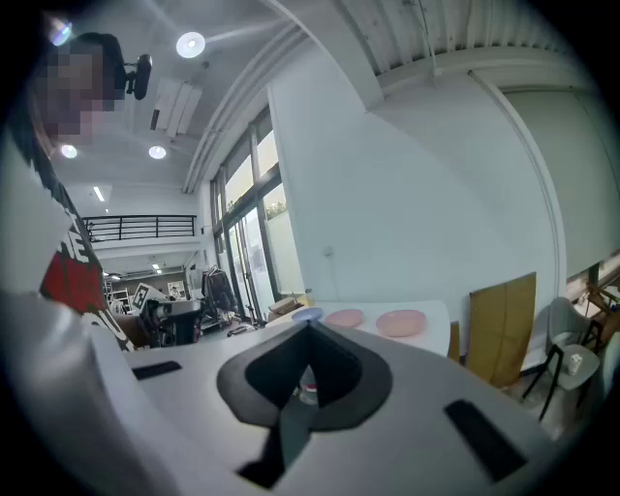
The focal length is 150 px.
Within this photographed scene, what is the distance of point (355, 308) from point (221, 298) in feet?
10.049

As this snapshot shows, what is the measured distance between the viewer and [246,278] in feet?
9.217

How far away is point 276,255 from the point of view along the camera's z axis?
230.7cm

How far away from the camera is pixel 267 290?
2474 mm

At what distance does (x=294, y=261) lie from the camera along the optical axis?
2.049 metres

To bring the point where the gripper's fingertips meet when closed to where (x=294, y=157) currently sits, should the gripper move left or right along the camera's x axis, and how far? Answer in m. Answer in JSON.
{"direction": "left", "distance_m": 0.199}

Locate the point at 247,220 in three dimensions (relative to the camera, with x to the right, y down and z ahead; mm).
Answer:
(-1279, -543, 2751)

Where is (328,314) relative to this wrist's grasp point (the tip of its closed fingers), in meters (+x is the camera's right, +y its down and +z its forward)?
(0.138, 0.458, 0.953)

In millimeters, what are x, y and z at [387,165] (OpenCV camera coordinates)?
(592, -643, 977)

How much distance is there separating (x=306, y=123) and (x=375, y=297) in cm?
195.6

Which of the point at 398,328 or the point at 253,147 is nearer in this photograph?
the point at 398,328

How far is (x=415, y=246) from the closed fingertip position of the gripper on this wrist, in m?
1.108

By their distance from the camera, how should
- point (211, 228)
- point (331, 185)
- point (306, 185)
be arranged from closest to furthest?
1. point (331, 185)
2. point (306, 185)
3. point (211, 228)

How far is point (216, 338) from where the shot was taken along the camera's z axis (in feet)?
7.665

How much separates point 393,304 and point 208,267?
448.5 cm

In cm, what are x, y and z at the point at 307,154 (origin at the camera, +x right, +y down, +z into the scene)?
(-4.5, -100.0, 141.7)

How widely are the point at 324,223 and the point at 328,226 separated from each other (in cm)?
6.0

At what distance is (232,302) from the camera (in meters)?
2.974

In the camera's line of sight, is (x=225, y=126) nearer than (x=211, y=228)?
Yes

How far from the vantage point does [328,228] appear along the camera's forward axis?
52.87 inches

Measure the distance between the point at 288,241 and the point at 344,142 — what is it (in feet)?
4.736

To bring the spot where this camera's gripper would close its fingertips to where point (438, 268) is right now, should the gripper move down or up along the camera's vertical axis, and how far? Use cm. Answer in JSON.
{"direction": "down", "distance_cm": 9.5}

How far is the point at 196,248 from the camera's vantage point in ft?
13.795

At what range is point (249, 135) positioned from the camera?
8.592 feet

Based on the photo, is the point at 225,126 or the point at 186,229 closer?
the point at 225,126

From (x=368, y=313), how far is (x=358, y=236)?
0.601 metres

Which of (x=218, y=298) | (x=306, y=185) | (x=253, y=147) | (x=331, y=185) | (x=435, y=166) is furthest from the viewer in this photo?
(x=218, y=298)
